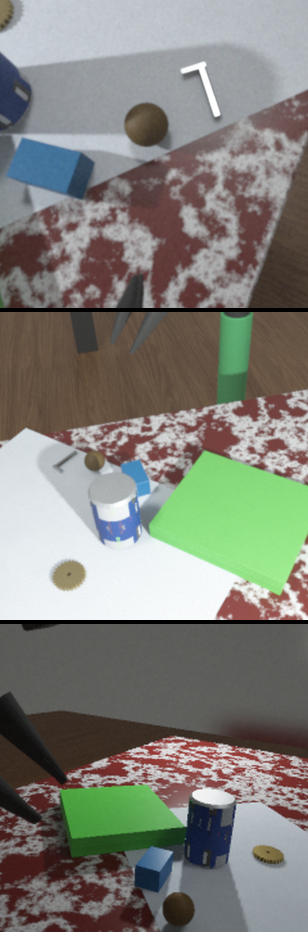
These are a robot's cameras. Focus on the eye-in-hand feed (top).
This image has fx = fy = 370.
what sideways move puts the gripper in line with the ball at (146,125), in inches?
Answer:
1.8 inches to the left.
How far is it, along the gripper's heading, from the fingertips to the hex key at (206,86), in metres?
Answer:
0.240 metres.
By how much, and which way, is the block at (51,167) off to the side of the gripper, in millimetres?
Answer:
126 millimetres to the left.
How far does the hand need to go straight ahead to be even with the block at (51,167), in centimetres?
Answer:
17.9 centimetres.
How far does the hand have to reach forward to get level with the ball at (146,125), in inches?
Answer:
7.5 inches.
